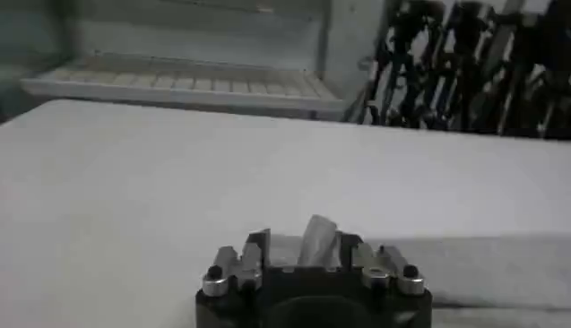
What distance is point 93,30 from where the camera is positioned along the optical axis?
1.066 m

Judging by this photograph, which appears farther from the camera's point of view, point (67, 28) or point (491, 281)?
point (67, 28)

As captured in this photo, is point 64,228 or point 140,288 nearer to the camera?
point 140,288

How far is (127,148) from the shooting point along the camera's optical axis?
16.19 inches

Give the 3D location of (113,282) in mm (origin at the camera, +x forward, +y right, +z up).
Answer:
(226, -133, -92)

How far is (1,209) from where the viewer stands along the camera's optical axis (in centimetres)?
27.9

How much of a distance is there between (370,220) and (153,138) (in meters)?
0.332

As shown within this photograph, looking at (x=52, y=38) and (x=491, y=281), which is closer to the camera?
(x=491, y=281)

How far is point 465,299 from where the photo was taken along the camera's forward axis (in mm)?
245

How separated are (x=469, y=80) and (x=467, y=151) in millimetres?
909

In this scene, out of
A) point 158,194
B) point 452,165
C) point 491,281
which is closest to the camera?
point 491,281

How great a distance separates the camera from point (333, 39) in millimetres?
1200

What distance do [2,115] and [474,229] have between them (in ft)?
3.360

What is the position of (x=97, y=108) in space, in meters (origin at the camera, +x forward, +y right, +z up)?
(0.514, -0.328, 0.096)

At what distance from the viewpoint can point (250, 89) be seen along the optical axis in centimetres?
97.5

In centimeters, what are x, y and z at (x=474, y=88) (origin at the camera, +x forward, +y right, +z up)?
(132.1, 84.9, 34.0)

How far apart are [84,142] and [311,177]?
320 mm

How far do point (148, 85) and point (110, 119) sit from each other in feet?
1.408

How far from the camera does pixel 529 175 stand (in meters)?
0.497

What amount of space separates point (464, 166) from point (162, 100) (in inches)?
30.72

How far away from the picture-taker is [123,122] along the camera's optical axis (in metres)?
0.481

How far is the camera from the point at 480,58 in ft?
4.445

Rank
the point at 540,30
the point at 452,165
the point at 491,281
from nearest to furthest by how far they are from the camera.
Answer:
the point at 491,281 → the point at 452,165 → the point at 540,30
